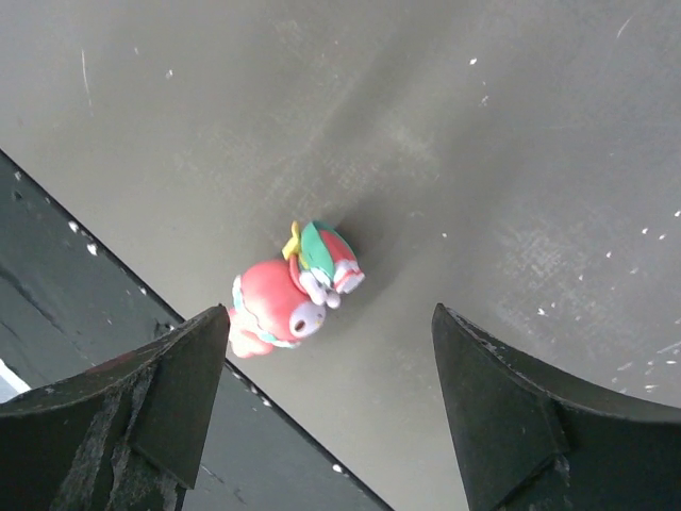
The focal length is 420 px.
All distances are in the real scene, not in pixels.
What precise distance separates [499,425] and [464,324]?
0.037 meters

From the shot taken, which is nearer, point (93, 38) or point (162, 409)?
point (162, 409)

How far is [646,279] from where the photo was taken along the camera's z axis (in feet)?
0.566

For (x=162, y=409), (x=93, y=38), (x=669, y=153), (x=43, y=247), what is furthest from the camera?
(x=43, y=247)

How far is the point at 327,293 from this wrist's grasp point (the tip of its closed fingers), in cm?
3.2

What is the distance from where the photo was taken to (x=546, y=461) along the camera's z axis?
0.230 feet

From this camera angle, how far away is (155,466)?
3.49 inches

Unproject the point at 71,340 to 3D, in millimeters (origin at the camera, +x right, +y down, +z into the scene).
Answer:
(-163, 49, 251)

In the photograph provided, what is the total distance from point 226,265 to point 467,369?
146 millimetres

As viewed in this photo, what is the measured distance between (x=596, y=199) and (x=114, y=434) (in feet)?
0.603

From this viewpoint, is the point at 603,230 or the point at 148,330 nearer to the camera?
the point at 603,230

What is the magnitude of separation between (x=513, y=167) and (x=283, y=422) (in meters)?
0.175

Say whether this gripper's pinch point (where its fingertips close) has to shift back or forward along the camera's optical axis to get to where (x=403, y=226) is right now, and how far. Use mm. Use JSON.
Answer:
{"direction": "forward", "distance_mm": 43}

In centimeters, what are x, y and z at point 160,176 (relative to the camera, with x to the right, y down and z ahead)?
(-9.4, -4.3, 21.7)

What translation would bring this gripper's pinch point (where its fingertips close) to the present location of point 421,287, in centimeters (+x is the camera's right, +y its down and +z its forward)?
(4.2, -0.7, 4.8)

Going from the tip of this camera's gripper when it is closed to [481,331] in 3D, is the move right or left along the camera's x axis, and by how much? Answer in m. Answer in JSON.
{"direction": "right", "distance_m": 0.044}

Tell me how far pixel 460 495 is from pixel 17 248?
289 millimetres

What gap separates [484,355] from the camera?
99 mm

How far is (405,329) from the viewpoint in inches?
8.00

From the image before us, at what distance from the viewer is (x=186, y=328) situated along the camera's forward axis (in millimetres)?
117

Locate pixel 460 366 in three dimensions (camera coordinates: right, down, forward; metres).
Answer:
(0.034, 0.030, 0.117)

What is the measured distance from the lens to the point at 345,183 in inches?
7.65

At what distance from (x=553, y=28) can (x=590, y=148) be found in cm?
4.9

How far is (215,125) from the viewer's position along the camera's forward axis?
0.667 ft

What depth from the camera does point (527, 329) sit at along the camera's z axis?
189 millimetres

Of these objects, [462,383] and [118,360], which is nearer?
[118,360]

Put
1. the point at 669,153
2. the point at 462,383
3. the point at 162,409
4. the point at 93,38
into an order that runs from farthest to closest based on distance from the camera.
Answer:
1. the point at 93,38
2. the point at 669,153
3. the point at 462,383
4. the point at 162,409
